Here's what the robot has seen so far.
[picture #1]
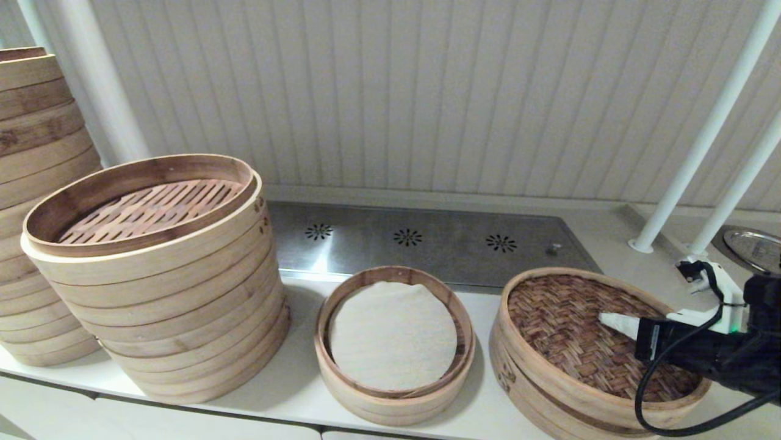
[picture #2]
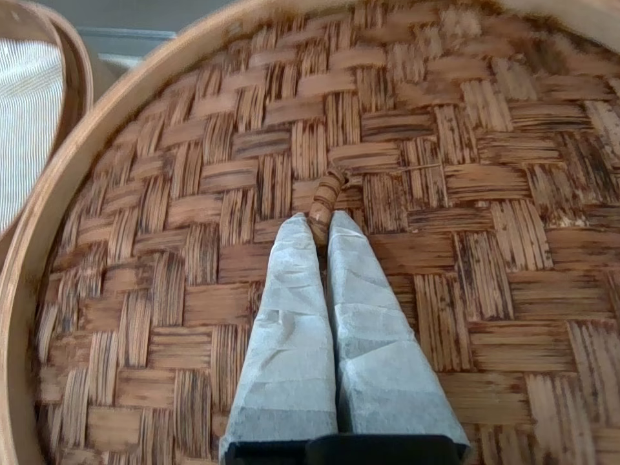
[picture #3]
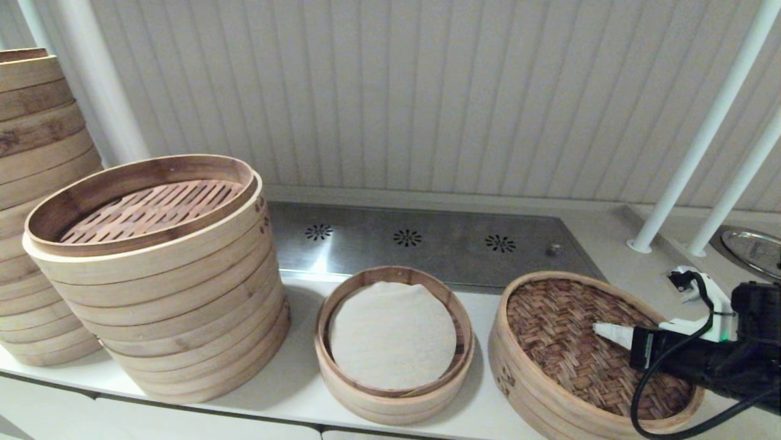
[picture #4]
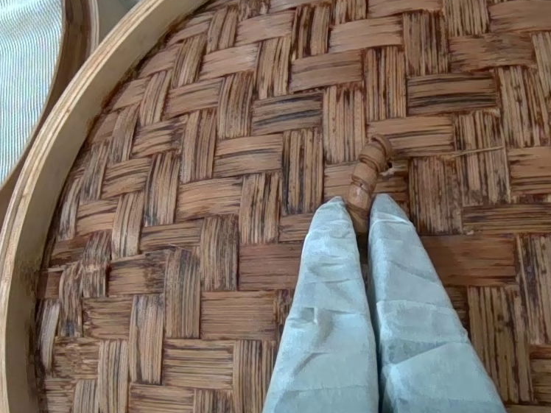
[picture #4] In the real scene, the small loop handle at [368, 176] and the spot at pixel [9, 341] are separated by six inches, point to point.
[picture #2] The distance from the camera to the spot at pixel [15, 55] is thirteen inches.
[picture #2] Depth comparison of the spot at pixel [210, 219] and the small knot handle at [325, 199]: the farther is the spot at pixel [210, 219].
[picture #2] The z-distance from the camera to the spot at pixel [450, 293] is five inches.
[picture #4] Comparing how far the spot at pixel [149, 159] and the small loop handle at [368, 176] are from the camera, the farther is the spot at pixel [149, 159].
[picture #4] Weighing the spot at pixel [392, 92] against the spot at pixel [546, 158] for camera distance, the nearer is the spot at pixel [546, 158].
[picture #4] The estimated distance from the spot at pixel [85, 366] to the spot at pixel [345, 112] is five inches.
